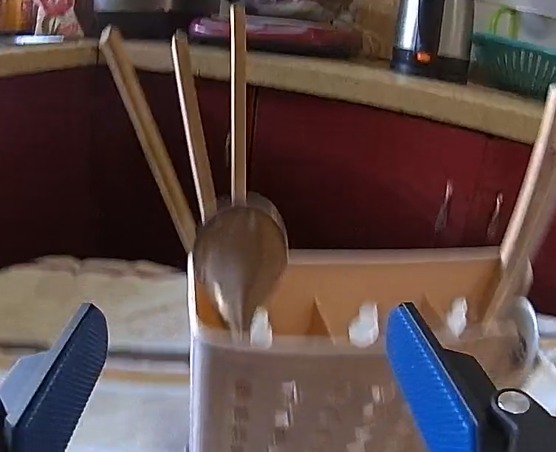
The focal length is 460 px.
When you look at this picture and think about how far things are from the camera, which would you say is nearer, the spot at (530,314) or the spot at (213,418)? Answer: The spot at (213,418)
Which one's further back, the spot at (390,394) or the spot at (513,33)? Answer: The spot at (513,33)
The spot at (54,70) — depth, in millimeters? Roughly is fine. Answer: 707 mm
500 mm — is the spot at (100,57) closer than that to the camera? Yes or no? Answer: No
